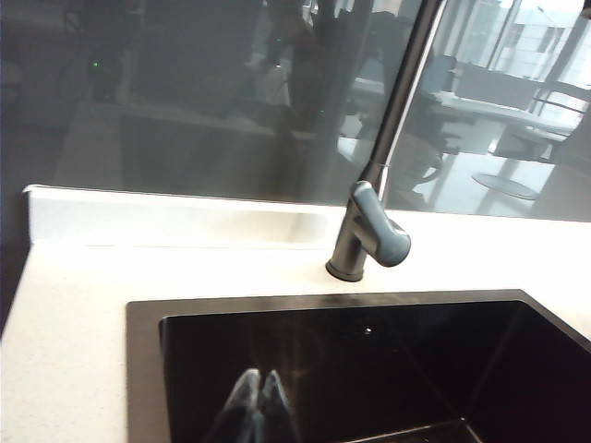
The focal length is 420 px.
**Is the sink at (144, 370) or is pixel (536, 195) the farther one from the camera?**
pixel (536, 195)

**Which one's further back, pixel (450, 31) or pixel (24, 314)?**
pixel (450, 31)

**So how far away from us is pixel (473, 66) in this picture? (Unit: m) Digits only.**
0.534

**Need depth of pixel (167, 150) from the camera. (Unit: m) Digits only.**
0.449

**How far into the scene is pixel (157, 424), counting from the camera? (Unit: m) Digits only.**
0.264

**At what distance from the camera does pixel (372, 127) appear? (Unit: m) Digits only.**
0.521

